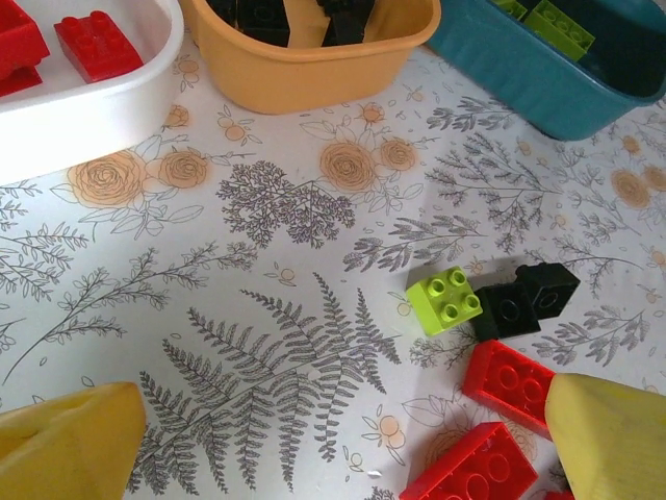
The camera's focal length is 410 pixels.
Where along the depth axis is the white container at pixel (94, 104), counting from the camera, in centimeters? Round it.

18

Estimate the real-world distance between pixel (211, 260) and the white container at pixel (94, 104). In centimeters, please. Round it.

9

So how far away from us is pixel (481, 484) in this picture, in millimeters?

196

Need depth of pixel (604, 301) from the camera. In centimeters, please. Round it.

29

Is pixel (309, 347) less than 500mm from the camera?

yep

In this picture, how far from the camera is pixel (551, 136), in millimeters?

347

